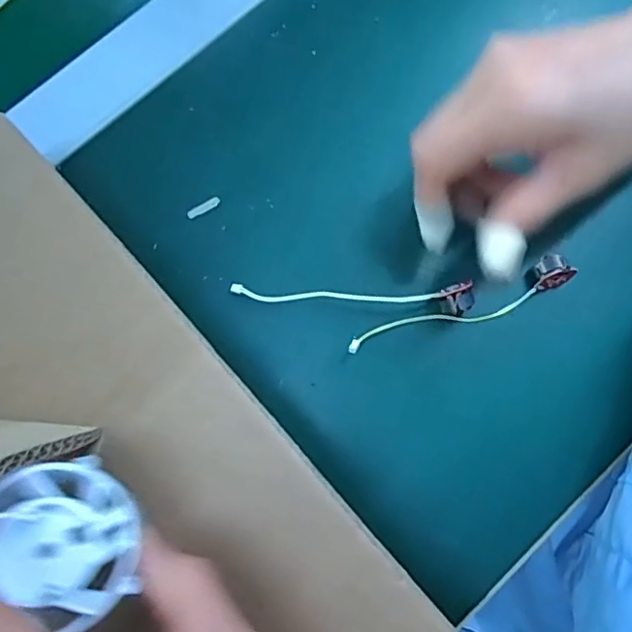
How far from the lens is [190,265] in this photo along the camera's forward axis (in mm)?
283

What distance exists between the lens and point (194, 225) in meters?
0.287

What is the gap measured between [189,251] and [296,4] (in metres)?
0.144

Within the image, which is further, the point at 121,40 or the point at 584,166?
the point at 121,40

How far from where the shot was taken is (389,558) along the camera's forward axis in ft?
0.664

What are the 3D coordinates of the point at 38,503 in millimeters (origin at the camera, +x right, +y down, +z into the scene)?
(-82, 56, 177)

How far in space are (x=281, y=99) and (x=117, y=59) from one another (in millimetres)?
88

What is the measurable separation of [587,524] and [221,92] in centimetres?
28.8

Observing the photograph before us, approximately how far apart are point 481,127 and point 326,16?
5.87 inches

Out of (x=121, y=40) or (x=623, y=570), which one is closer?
(x=623, y=570)

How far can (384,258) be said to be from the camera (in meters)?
0.276

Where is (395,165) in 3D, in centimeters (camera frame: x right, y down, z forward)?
(4.2, -8.0, 29.4)

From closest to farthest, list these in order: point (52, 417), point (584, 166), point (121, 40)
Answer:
point (584, 166), point (52, 417), point (121, 40)

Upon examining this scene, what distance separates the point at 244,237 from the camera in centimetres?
28.5

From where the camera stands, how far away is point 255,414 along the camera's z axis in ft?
0.703

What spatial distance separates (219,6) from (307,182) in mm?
108

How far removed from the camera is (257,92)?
296 millimetres

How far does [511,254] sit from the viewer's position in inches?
8.49

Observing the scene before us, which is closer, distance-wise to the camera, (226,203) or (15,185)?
(15,185)

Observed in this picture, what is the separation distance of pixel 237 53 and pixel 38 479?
8.86 inches

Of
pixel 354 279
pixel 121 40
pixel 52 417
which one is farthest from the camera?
pixel 121 40

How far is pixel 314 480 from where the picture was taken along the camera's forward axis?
0.680ft

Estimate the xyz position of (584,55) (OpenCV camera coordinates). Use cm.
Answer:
(9.3, -9.0, 18.6)
